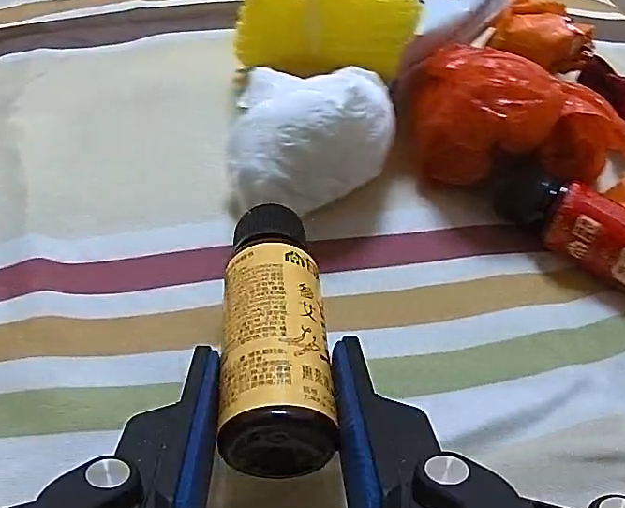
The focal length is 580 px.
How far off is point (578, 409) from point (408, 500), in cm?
Roughly 8.4 centimeters.
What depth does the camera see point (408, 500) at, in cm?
The depth is 7.8 centimeters.
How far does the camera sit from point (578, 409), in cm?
I'd say 13.9 centimeters.
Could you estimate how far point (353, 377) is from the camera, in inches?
4.2 inches, roughly.
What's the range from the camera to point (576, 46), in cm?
Roughly 20.0 centimeters.
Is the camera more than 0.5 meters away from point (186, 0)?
No.
